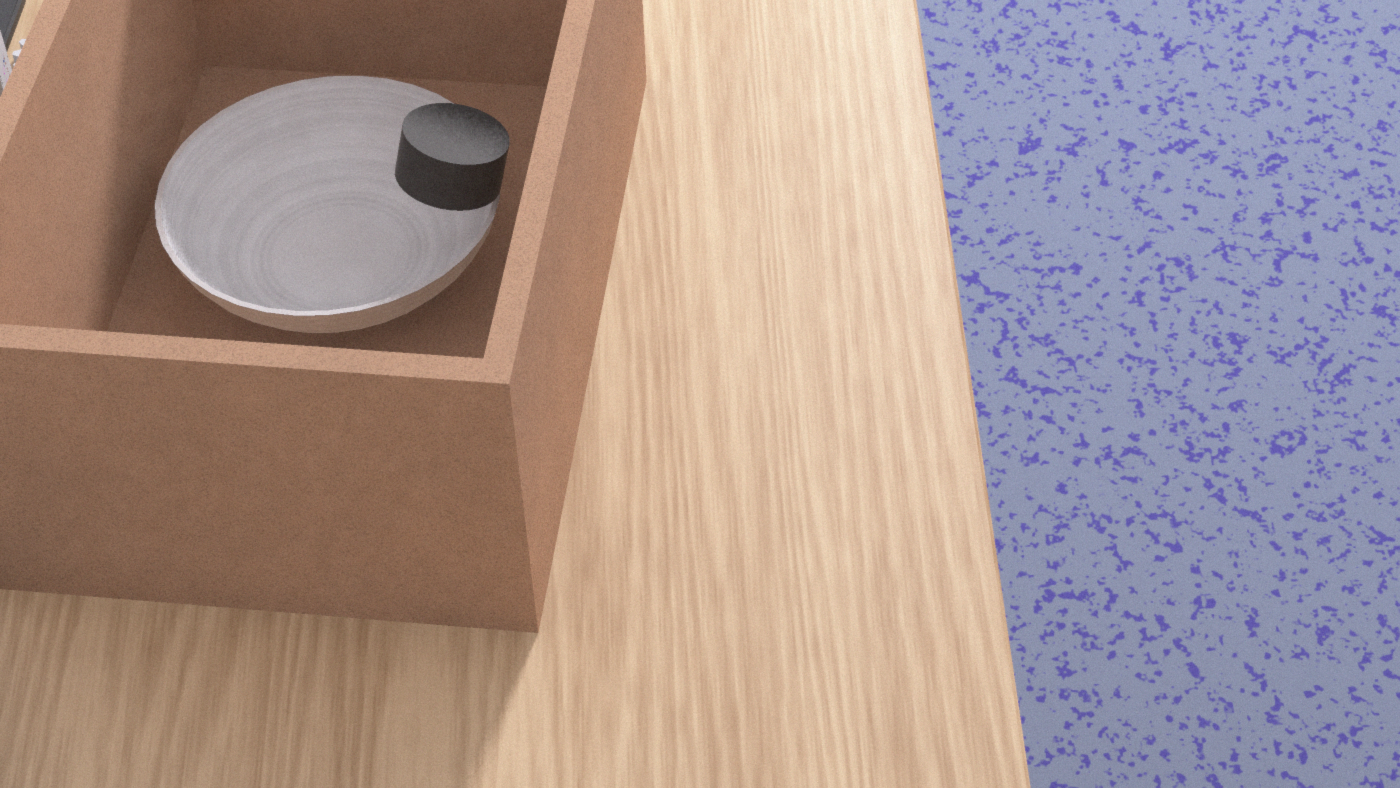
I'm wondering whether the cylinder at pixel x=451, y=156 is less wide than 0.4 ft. Yes.
